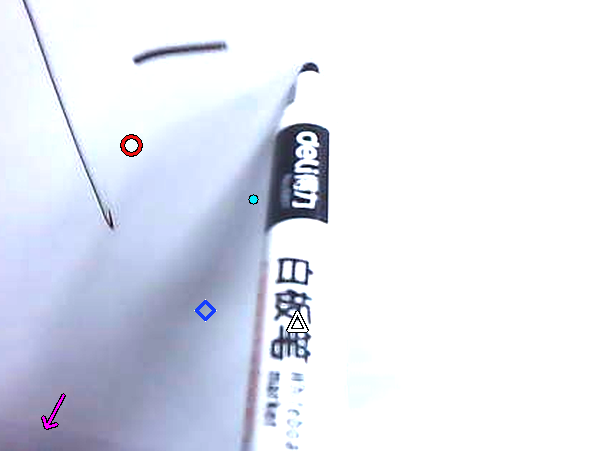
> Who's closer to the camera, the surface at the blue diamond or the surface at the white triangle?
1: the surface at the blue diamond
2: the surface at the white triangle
2
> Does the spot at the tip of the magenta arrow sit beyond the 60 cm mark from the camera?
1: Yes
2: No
2
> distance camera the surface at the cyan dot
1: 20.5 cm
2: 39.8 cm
1
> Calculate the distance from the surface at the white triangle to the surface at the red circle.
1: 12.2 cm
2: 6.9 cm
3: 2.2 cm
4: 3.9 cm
1
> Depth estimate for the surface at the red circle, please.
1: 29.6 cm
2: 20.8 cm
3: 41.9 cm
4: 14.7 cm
2
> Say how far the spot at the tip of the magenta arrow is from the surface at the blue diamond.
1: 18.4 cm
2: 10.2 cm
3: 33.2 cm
1
